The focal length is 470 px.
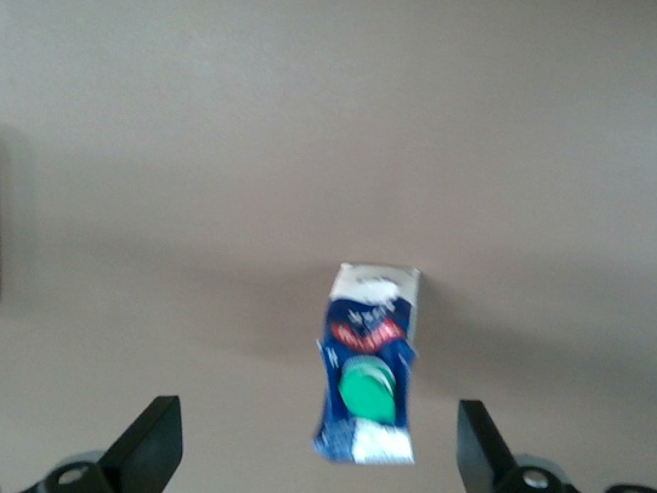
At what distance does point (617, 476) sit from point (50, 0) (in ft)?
2.426

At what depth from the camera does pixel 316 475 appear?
52.2 cm

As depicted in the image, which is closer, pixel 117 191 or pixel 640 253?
pixel 640 253

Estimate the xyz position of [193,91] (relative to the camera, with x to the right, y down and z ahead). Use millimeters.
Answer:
(-131, -152, 465)

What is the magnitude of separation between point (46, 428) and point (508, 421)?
0.534 metres

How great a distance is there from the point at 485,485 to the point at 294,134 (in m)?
0.382

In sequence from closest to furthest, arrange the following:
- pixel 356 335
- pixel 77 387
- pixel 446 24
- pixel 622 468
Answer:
1. pixel 356 335
2. pixel 446 24
3. pixel 622 468
4. pixel 77 387

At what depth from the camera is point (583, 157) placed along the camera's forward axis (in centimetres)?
40.4

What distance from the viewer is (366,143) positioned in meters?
0.440

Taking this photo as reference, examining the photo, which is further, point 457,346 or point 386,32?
point 457,346

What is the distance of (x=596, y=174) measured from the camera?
1.325 ft

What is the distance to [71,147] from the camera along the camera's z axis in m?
0.503

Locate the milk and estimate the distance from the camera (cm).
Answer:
(371, 378), 26.0 cm

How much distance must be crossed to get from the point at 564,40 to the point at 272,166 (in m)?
0.286

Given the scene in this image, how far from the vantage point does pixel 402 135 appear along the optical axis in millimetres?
432

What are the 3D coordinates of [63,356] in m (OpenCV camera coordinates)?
(-0.305, 0.127, 0.558)

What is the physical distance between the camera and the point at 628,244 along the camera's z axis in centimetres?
41.0

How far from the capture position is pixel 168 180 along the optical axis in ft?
1.602
